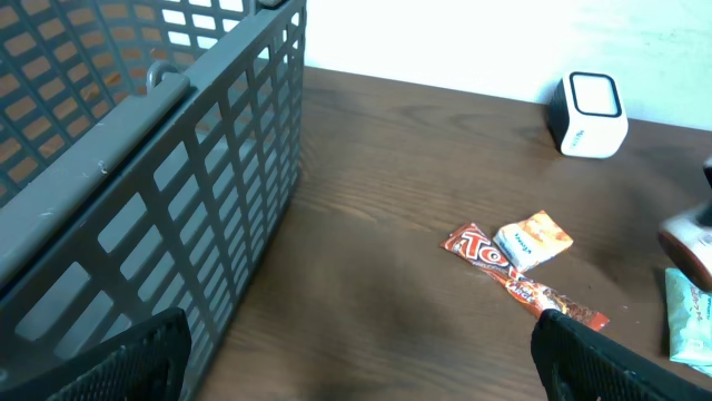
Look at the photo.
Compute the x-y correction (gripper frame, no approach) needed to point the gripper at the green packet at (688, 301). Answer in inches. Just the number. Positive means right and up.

[+13.4, -7.2]

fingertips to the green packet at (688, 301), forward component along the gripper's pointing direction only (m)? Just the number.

0.217

